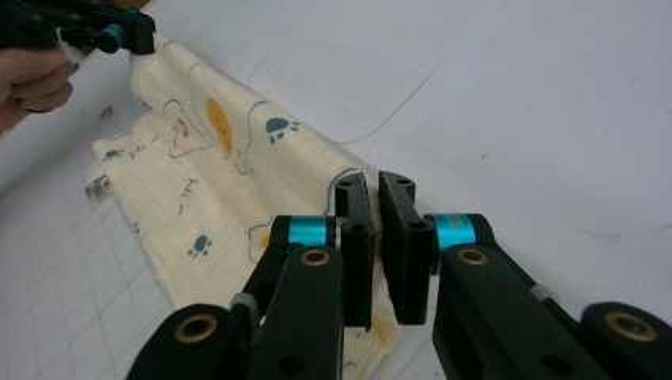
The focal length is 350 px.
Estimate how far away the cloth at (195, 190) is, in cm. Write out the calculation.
Actual size ≈ 12.3 cm
Endpoints: (150, 260), (258, 95)
Size in pixels = sqrt((258 - 150)^2 + (260 - 95)^2) = 197 px
Depth = focal length * actual size / size in pixels = 350 * 12.3 / 197 = 21.9 cm
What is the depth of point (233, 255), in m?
0.192
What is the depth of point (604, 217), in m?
0.133
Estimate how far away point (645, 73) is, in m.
0.155
